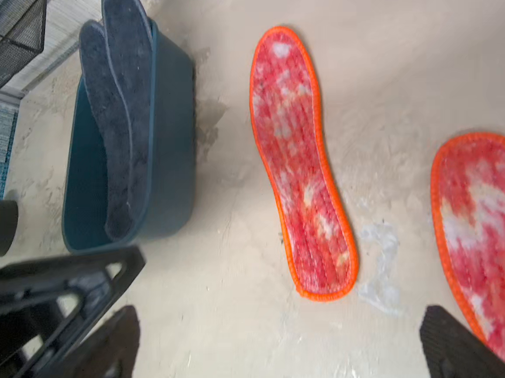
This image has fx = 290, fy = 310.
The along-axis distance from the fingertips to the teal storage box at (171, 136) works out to 22.4 cm.
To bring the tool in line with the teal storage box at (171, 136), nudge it left.
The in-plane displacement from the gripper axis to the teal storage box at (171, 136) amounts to 11.8 cm to the left and 3.0 cm down.
